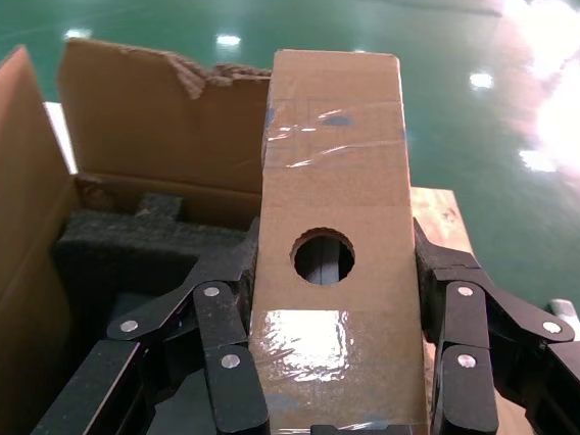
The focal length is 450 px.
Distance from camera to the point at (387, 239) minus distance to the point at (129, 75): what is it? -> roughly -9.9 in
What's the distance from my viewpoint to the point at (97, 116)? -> roughly 16.6 in
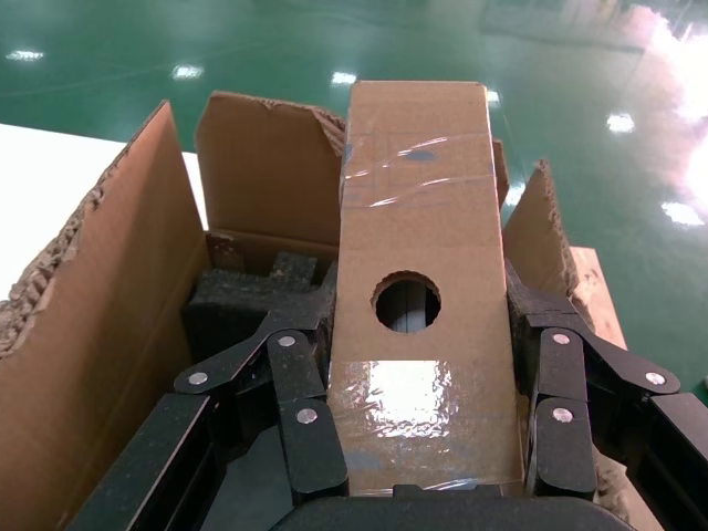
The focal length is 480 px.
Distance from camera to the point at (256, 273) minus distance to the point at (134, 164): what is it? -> roughly 7.3 in
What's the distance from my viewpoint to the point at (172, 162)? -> roughly 15.6 in
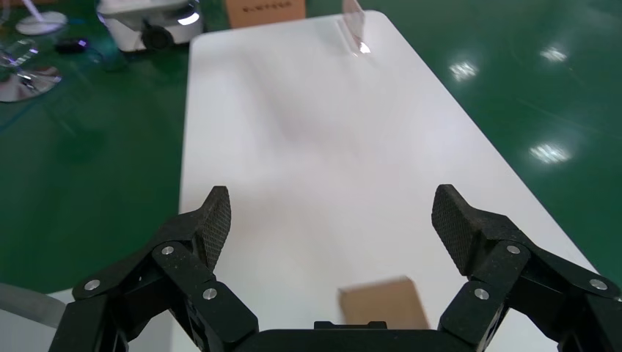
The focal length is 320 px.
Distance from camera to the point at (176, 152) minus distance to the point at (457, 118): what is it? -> roughly 37.0 in
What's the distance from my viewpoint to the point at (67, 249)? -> roughly 51.8 in
